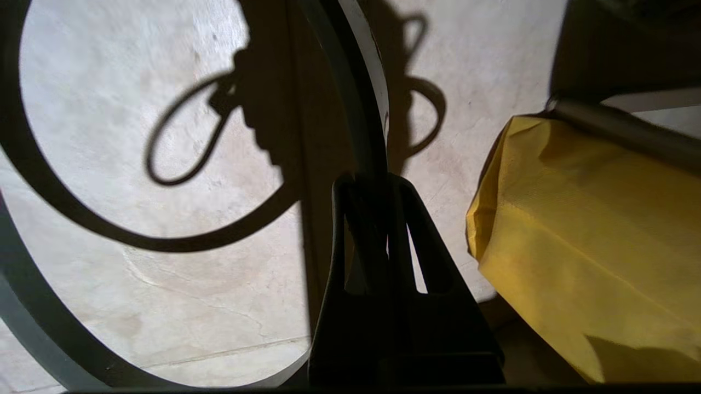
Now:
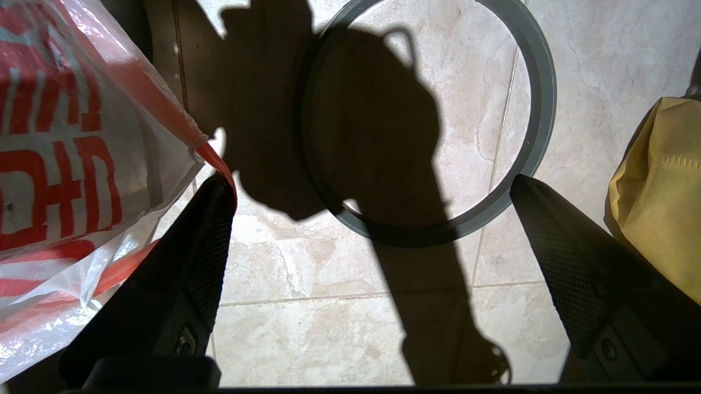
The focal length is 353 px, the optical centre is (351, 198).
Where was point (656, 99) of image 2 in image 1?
[507, 120]
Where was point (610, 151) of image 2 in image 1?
[458, 183]
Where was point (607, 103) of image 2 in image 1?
[440, 132]
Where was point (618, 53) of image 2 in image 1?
[441, 73]
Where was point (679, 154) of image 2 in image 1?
[517, 198]
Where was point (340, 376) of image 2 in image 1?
out of view
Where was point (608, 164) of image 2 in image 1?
[459, 197]
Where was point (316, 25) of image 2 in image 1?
out of view
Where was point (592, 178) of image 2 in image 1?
[442, 214]
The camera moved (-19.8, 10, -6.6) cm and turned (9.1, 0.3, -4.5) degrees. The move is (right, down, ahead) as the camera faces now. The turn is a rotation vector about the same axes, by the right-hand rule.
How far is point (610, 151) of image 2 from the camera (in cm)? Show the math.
Same point in image 1: (458, 183)
Lens distortion: small
Corrected for the turn = (458, 183) rotated by (-9.1, -0.3, 4.5) degrees = (455, 248)
Shift in x = 455 - 610 = -155 px
Pixels from centre = 455 - 351 = 104 px
Depth = (focal length · move right - pixels from centre · move ahead) / shift = (353 · (-19.8) - 104 · (-6.6)) / (-155) = (-6989.4 - (-686.4)) / (-155) = -6303 / (-155) = 40.7 cm
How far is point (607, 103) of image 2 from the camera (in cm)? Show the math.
Same point in image 1: (440, 132)
Lens distortion: small
Corrected for the turn = (440, 132) rotated by (-9.1, -0.3, 4.5) degrees = (439, 196)
Shift in x = 439 - 607 = -168 px
Pixels from centre = 439 - 351 = 88 px
Depth = (focal length · move right - pixels from centre · move ahead) / shift = (353 · (-19.8) - 88 · (-6.6)) / (-168) = (-6989.4 - (-580.8)) / (-168) = -6408.6 / (-168) = 38.1 cm
